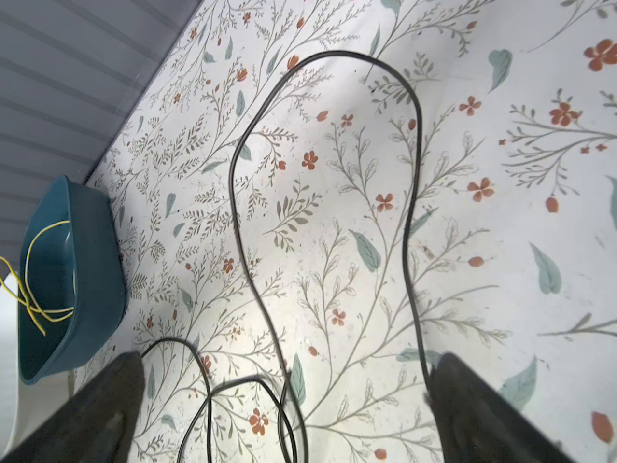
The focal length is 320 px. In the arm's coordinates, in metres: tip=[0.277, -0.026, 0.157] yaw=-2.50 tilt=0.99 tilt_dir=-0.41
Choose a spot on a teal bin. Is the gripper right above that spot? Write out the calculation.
Teal bin: pixel (74, 252)
Where the gripper would land: (424, 338)
Offset right in the picture ≈ -0.375 m
Offset up in the picture ≈ 0.079 m
Picture right, in the arm's axes = (cos(yaw), sin(yaw)) = (cos(-2.50), sin(-2.50)) = (-0.801, -0.598)
Picture up, in the arm's axes = (-sin(yaw), cos(yaw)) = (0.598, -0.801)
Move = offset right × picture right + offset up × picture up = -0.375 × (-0.801, -0.598) + 0.079 × (0.598, -0.801) = (0.348, 0.161) m
New position = tip + move = (0.277, -0.026) + (0.348, 0.161) = (0.625, 0.135) m
Length of the move = √(0.348² + 0.161²) = 0.383 m
Lined up (within 0.02 m)? 0.383 ≥ 0.02, so no
